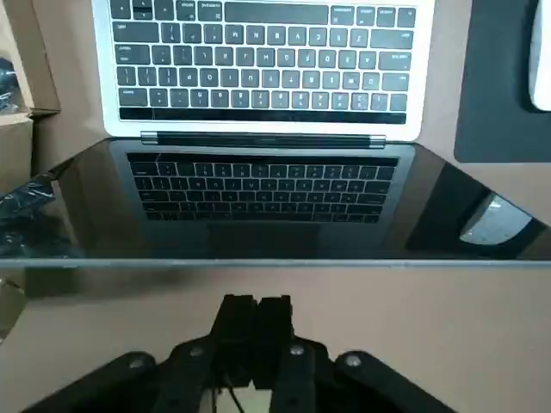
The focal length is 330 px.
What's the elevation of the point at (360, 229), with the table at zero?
0.178 metres.

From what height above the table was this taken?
0.337 metres.

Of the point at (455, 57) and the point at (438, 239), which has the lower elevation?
The point at (455, 57).

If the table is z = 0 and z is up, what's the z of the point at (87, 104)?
0.000 metres.

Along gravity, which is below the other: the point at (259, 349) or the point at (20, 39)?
The point at (20, 39).

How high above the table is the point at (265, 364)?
0.241 metres.

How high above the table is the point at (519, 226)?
0.179 metres.

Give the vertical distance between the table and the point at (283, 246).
0.196 metres.

